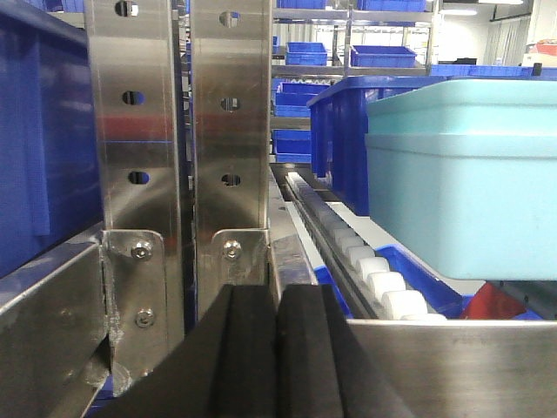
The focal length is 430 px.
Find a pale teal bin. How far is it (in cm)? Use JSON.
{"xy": [463, 150], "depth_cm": 28.3}
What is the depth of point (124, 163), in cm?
27.3
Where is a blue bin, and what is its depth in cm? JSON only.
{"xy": [339, 117], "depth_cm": 58.0}
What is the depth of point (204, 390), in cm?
7.3
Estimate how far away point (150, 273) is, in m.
0.274
